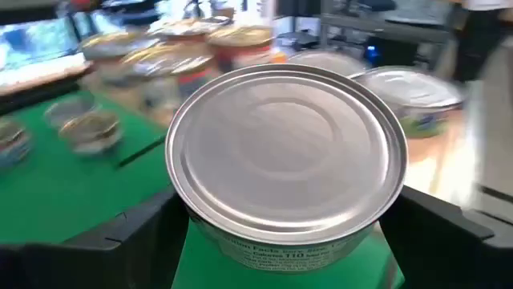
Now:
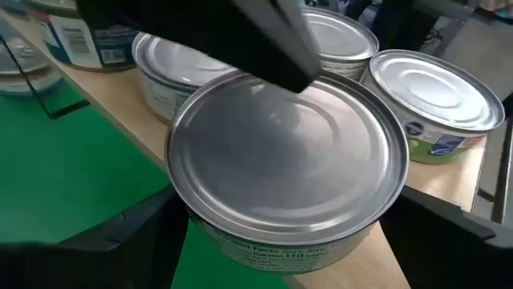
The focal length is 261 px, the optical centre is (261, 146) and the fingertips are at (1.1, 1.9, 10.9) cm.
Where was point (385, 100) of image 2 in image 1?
[380, 97]
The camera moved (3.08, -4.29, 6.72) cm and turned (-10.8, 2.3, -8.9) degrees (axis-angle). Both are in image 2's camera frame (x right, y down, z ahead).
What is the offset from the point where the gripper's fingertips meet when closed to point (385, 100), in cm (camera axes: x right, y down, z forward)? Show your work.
In image 1: (380, 97)
Lens distortion: small
Without the rotation = (380, 97) rotated by (10.8, -2.3, 8.9) degrees = (383, 65)
Disparity in y = 65 - 100 = -35 px
Pixels from centre = 65 - 146 = -81 px
Depth = (focal length × move down - pixels from centre × move ahead) / disparity = (261 × (-4.29) - (-81) × 6.72) / (-35) = (-1119.69 - (-544.32)) / (-35) = -575.37 / (-35) = 16.4 cm
Right of the camera = (x - centre x) × depth / focal length = (385 - 261) × 16.4 / 261 = 7.8 cm
Down from the camera = (y - centre y) × depth / focal length = (100 - 146) × 16.4 / 261 = -2.9 cm
From the fingertips = (right, down, depth) - fingertips = (7.8, -2.9, 16.4) - (1.1, 1.9, 10.9) = (6.7, -4.8, 5.5) cm
Is that point where the fingertips would close? no
